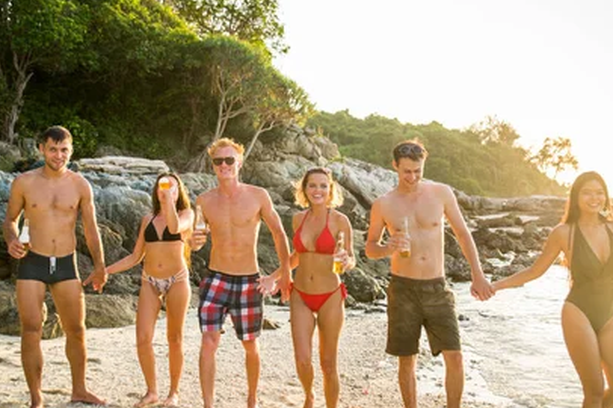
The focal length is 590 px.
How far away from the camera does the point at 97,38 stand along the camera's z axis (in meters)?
24.6

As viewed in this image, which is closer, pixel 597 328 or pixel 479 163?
pixel 597 328

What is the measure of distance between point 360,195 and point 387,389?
76.1 feet

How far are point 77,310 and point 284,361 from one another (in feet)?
11.3

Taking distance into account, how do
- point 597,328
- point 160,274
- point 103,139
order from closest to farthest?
point 597,328 → point 160,274 → point 103,139

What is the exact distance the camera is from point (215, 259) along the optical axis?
192 inches

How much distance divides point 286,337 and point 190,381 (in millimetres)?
3146

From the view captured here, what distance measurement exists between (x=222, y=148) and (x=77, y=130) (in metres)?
21.6

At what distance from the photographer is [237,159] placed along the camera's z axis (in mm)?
4998

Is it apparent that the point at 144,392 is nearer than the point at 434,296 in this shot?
No

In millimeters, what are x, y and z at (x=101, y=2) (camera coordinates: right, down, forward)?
(-8474, -8352, 24289)

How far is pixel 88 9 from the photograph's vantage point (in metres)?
23.4

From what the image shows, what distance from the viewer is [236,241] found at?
4.86 m

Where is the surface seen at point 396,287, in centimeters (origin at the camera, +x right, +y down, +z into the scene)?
(72, 67, 466)

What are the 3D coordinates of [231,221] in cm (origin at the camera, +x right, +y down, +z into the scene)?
(-62, 15, 489)

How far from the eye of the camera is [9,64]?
24.1 m

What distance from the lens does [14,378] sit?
5887 mm

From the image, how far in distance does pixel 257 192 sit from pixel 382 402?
9.10 feet

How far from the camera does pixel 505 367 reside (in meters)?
8.50

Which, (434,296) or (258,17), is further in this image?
(258,17)

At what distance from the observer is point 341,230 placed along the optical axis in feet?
15.9

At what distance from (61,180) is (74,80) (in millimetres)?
23959

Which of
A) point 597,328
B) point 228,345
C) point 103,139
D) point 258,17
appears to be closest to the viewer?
point 597,328
